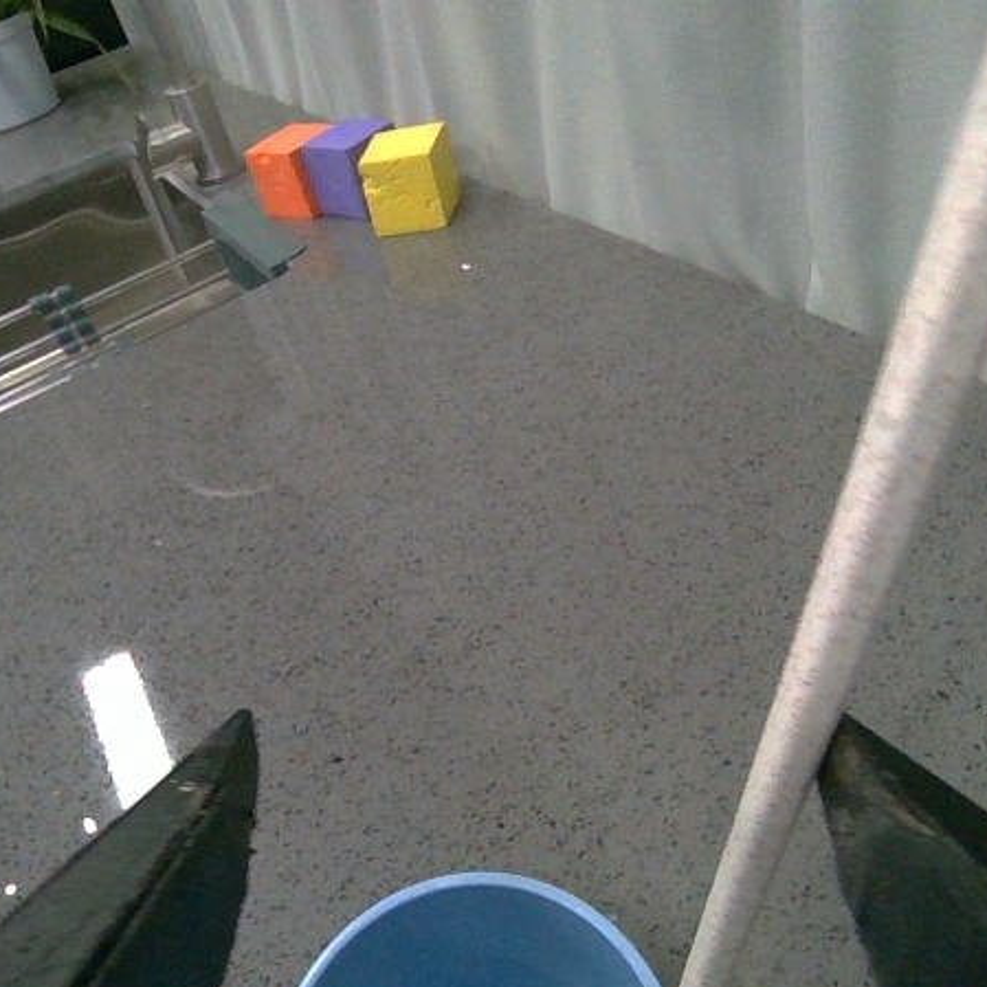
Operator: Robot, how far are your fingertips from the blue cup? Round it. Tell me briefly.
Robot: Looks like 12 centimetres.
